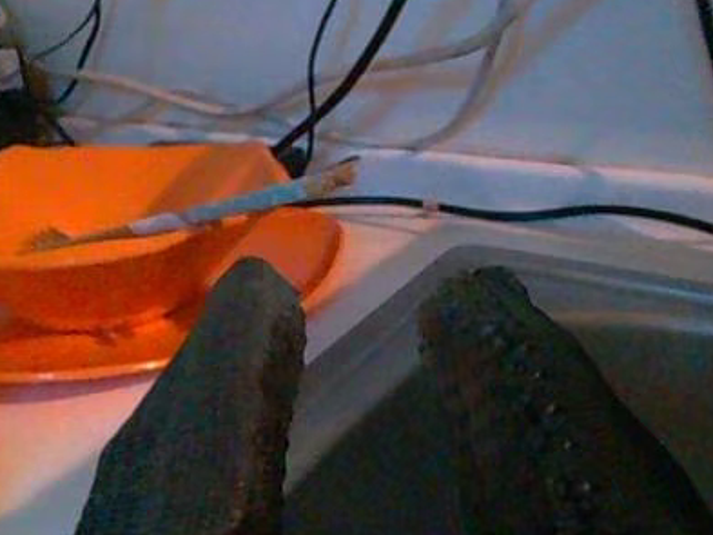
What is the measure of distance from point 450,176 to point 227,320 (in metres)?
0.375

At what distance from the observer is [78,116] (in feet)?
1.941

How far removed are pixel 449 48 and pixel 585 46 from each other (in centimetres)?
7.0

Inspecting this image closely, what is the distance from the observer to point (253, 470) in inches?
2.53

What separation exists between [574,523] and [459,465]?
0.060ft

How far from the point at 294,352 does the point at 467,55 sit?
35.2cm

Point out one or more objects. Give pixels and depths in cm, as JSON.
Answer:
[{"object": "orange plate", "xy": [86, 345], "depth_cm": 29.6}, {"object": "fork", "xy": [238, 202], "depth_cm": 24.9}, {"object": "orange bowl", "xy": [86, 291], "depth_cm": 27.4}]

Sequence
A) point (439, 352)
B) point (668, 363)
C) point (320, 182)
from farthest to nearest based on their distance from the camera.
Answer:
1. point (668, 363)
2. point (320, 182)
3. point (439, 352)

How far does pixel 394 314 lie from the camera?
33.1cm

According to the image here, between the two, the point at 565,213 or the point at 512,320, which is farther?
the point at 565,213

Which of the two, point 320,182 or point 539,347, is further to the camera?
point 320,182

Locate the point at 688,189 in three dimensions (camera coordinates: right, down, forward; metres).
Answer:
(0.172, -0.041, 0.384)

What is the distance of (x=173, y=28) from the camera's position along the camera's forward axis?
0.520 meters

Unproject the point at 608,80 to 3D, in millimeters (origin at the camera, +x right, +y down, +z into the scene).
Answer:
(132, -98, 384)

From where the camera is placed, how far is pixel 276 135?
1.594 feet

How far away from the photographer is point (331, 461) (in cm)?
24.8

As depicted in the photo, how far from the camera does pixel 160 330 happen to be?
12.29 inches

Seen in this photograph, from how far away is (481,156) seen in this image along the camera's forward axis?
0.440 metres
